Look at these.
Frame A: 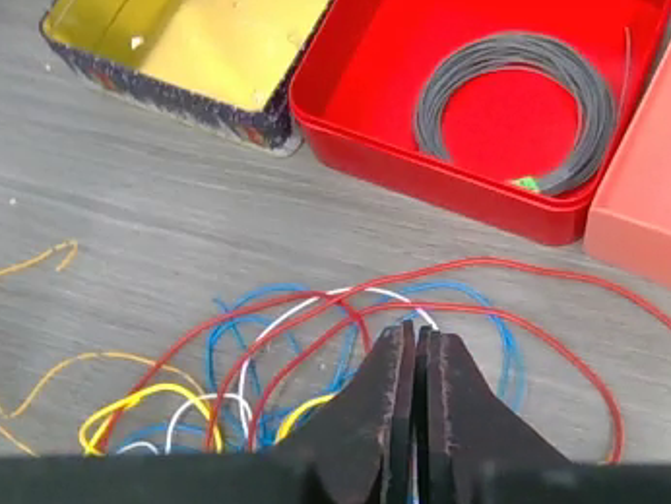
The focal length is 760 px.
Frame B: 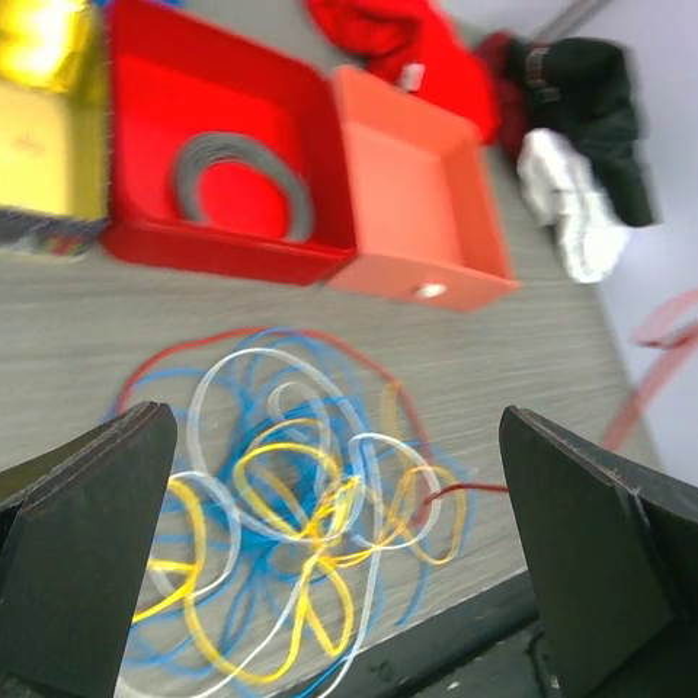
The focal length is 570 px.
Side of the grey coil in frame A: right.
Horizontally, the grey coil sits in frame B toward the left.
